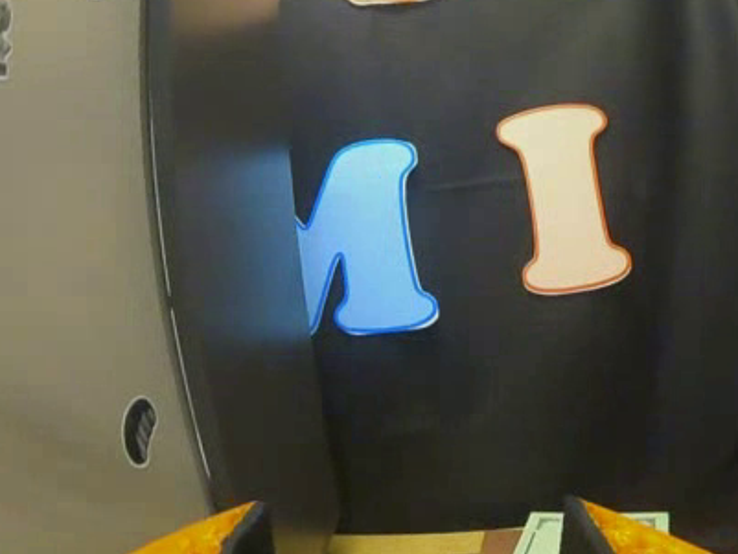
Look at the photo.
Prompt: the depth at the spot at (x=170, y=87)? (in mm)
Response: 358 mm, roughly.

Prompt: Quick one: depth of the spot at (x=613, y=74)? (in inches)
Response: Looks like 28.4 in.

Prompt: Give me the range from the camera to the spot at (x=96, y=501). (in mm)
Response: It's roughly 264 mm from the lens.

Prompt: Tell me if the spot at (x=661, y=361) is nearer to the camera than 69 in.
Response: Yes.

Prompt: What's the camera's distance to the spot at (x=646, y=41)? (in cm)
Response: 70.9 cm, roughly.

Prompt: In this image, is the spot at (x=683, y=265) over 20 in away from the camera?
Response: Yes.

